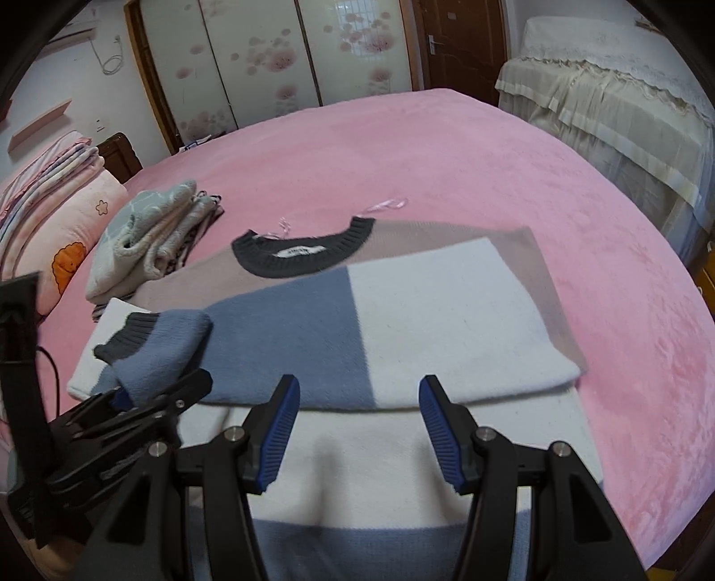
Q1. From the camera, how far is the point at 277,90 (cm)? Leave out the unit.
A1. 150.0

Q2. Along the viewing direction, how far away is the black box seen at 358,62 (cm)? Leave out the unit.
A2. not found

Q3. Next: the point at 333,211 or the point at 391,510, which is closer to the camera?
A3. point at 391,510

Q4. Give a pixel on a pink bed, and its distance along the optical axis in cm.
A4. 492,148, 42.7 cm

